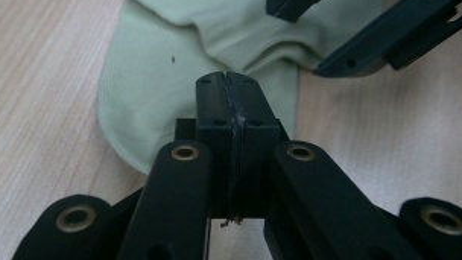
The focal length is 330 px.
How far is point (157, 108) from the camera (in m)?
0.117
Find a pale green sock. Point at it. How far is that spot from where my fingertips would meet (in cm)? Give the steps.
Where the fingertips would meet: at (221, 111), depth ≈ 11.4 cm
Pale green sock: at (205, 37), depth ≈ 14.0 cm
Ahead = object depth - fingertip depth = 14.0 - 11.4 = 2.6 cm
Right of the fingertips ≈ -0.4 cm
Down from the fingertips ≈ -3.0 cm
Straight-line distance = sqrt(ahead^2 + right^2 + down^2) = sqrt(2.6^2 + (-0.4)^2 + (-3.0)^2) = 4.0 cm
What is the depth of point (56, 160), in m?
0.122
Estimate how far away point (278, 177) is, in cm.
6.8
